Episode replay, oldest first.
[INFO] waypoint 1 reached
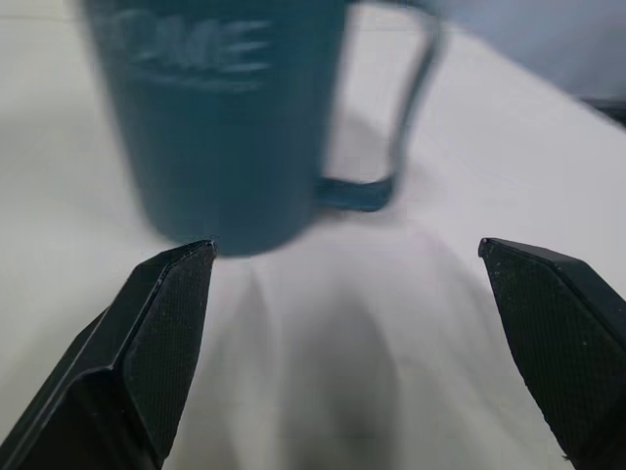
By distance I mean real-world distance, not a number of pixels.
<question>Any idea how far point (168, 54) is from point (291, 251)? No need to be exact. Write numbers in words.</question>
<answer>Eight centimetres.</answer>
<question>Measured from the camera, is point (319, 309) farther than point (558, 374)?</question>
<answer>Yes.</answer>
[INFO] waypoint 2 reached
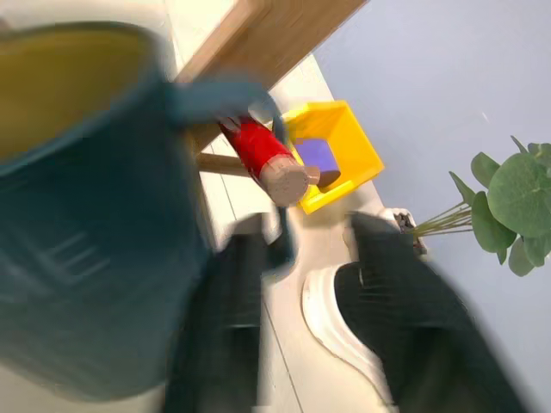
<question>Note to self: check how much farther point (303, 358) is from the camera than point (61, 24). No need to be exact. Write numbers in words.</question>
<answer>Twenty-four centimetres.</answer>
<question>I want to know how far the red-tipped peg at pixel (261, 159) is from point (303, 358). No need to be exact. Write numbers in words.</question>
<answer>Thirty centimetres.</answer>
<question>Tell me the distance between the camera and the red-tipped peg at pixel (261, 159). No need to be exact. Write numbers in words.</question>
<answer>Nine centimetres.</answer>
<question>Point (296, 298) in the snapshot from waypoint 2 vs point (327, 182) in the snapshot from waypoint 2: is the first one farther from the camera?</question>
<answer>No.</answer>
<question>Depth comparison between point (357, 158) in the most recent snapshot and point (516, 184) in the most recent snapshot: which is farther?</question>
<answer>Point (357, 158) in the most recent snapshot.</answer>
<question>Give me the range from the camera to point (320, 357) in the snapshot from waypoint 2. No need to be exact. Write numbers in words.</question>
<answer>Thirty-five centimetres.</answer>
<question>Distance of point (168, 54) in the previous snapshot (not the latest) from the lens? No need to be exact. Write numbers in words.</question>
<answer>Nine centimetres.</answer>
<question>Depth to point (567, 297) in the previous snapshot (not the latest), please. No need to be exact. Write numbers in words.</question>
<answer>Seven centimetres.</answer>
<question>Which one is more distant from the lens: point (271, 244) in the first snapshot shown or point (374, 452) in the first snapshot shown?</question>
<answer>Point (271, 244) in the first snapshot shown.</answer>
